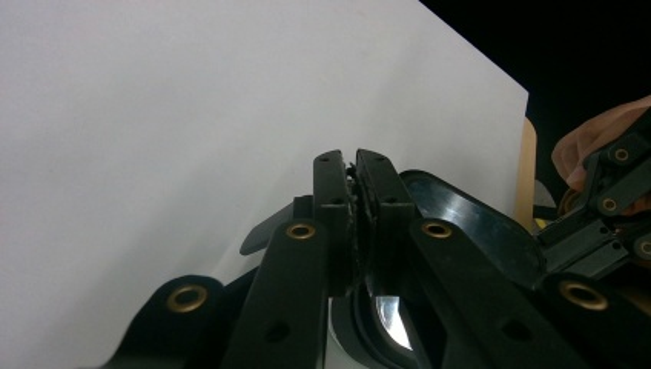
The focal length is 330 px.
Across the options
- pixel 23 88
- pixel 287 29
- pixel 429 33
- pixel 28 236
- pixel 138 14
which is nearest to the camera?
pixel 28 236

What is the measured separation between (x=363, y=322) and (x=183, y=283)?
0.050m

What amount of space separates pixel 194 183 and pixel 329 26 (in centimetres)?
20.3

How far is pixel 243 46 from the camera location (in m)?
0.244

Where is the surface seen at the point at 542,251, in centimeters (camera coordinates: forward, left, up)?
(14.6, -9.6, -2.9)

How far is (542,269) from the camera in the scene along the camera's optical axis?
0.122 meters

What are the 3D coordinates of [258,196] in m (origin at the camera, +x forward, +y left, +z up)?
(0.198, 0.040, -0.007)

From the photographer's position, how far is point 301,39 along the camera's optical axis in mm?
278

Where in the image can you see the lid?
(461,223)

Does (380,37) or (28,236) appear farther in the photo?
(380,37)

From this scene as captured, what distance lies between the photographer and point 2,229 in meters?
0.138

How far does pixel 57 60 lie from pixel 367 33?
0.254 metres

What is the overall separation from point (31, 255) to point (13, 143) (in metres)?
0.055

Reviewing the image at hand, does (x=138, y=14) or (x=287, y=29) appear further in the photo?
(x=287, y=29)

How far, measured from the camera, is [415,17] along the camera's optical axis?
39.2 cm

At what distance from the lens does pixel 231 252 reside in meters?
0.176

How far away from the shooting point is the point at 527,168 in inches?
13.97

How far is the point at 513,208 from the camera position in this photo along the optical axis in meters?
0.311
